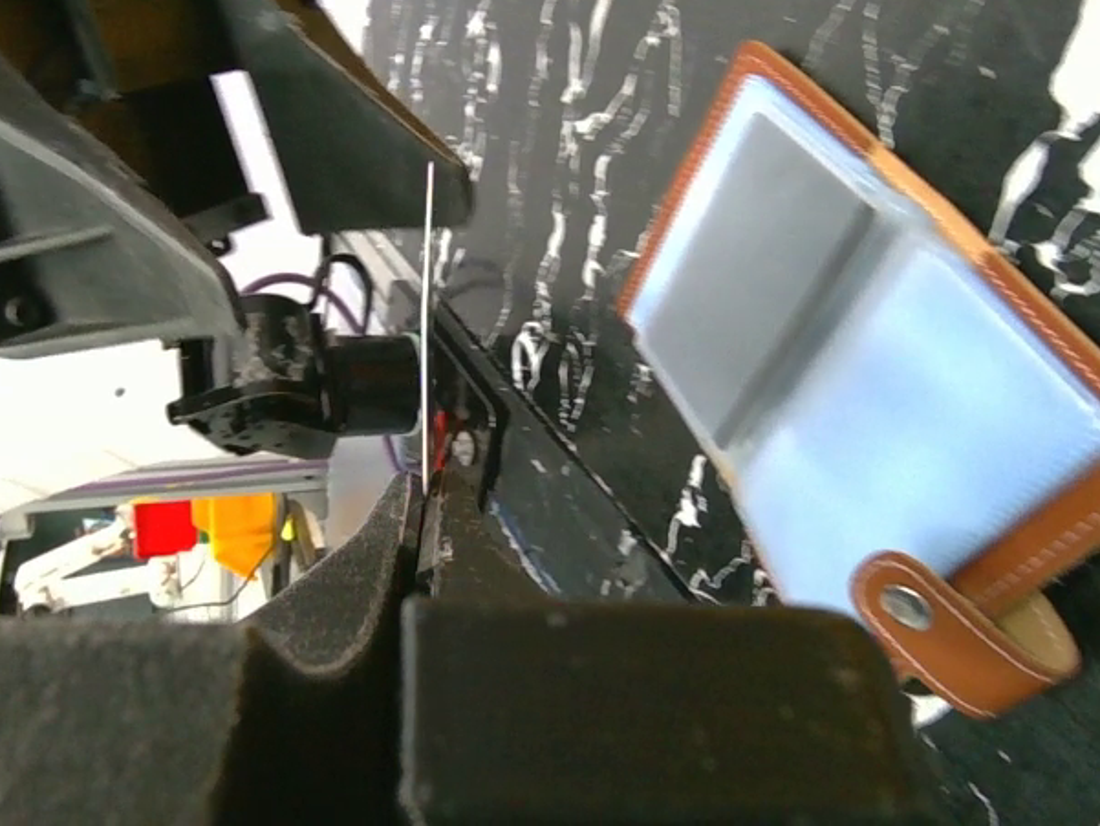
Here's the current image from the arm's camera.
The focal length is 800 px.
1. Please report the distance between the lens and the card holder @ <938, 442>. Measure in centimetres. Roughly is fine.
17cm
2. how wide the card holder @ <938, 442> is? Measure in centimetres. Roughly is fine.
10cm
